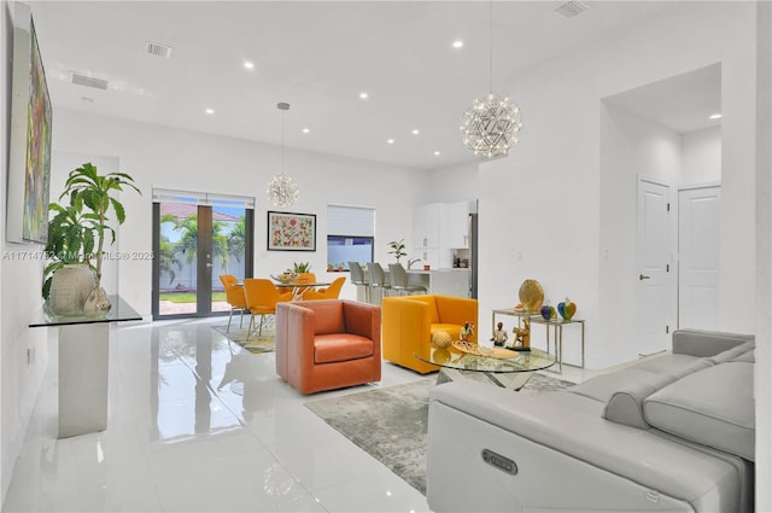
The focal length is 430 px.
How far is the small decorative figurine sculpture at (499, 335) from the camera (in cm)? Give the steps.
Opposite edges: (502, 321), (495, 346)
True size ≈ 19.3 cm
Size in the image = √((502 - 495)² + (346 - 321)²) = 26 px
Distance from the camera = focal length × true size / size in the image = 430 × 19.3 / 26 = 319.2 cm
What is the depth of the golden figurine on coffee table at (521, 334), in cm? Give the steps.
Opposite edges: (523, 318), (522, 350)
True size ≈ 23.9 cm
Size in the image = √((523 - 522)² + (350 - 318)²) = 32 px
Distance from the camera = focal length × true size / size in the image = 430 × 23.9 / 32 = 321.2 cm
